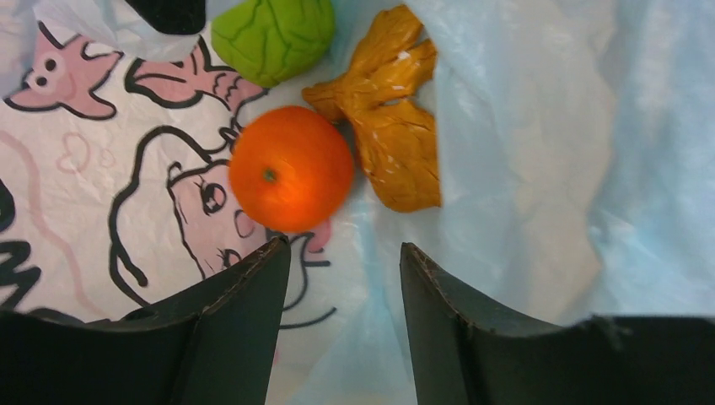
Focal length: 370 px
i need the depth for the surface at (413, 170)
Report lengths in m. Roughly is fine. I'd say 0.23m.
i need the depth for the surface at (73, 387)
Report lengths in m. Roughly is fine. I'd say 0.04m.
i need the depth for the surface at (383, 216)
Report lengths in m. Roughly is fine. I'd say 0.26m.
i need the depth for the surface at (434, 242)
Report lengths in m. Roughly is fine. I'd say 0.25m.
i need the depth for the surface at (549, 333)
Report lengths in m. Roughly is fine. I'd say 0.04m.
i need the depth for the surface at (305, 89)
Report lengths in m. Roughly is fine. I'd say 0.25m.
